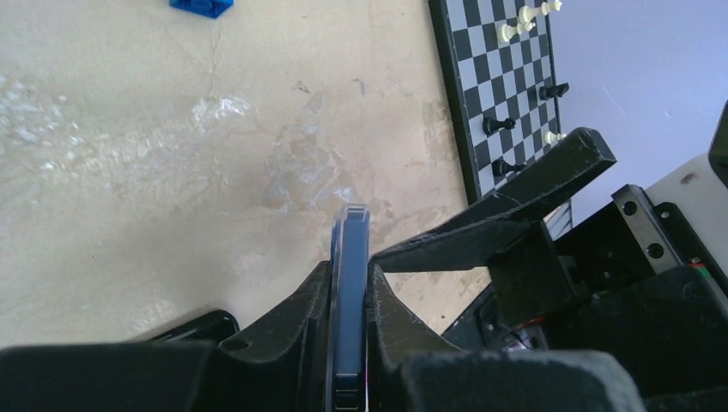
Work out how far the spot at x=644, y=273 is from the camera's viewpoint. Approx. 153 mm
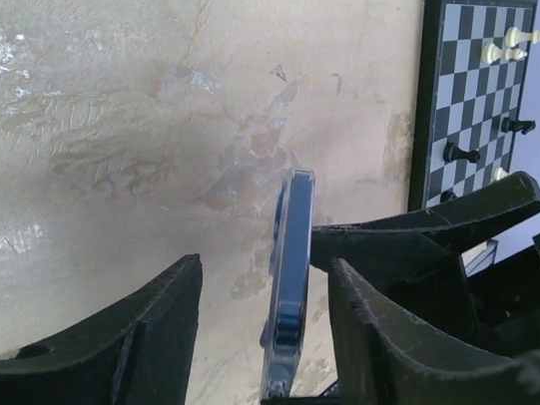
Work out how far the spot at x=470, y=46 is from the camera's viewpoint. Approx. 481 mm
